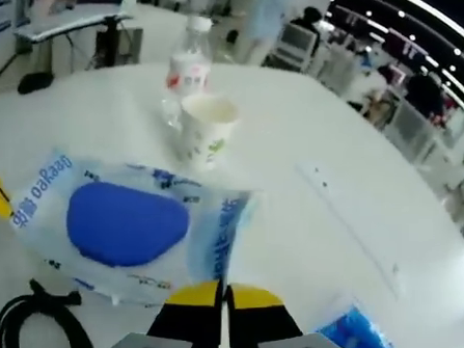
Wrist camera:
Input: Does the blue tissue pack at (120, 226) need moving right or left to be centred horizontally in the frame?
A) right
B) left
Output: A
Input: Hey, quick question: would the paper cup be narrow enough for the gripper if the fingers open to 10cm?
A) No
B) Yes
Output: B
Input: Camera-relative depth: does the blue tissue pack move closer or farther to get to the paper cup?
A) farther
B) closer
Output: A
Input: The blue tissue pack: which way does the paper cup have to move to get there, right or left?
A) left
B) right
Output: A
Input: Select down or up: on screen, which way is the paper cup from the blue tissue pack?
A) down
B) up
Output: B
